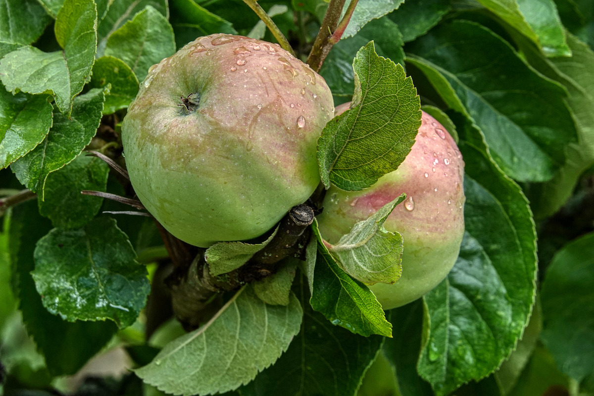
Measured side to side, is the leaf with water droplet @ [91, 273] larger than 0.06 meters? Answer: No
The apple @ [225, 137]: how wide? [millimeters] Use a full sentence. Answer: A grasp on the apple @ [225, 137] requires a jaw opening of about 69 millimeters.
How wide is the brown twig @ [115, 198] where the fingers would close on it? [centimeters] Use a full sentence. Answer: In reality, the brown twig @ [115, 198] is 0.2 centimeters wide.
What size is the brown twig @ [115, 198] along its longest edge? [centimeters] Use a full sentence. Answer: The maximum extent of the brown twig @ [115, 198] is roughly 2.4 centimeters.
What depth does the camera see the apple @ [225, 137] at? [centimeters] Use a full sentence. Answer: In camera coordinates, the apple @ [225, 137] has a depth of 25.4 centimeters.
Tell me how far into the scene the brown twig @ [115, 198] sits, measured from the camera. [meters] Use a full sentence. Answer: In camera coordinates, the brown twig @ [115, 198] has a depth of 0.286 meters.
